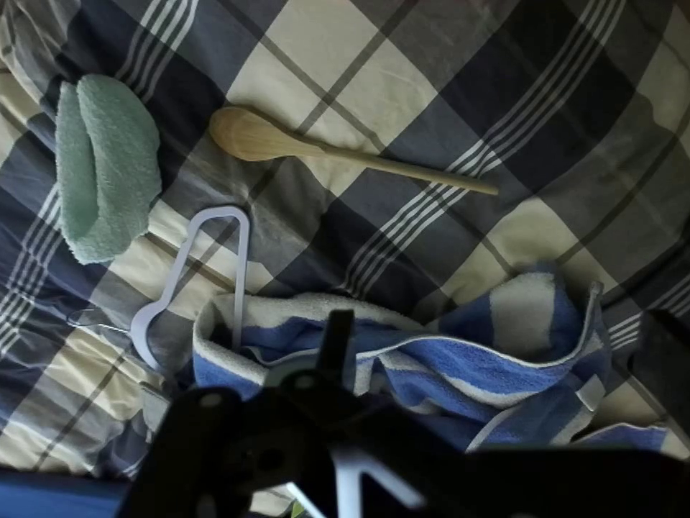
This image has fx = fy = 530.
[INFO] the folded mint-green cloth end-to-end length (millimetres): 179
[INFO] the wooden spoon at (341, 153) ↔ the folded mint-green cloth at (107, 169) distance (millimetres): 227
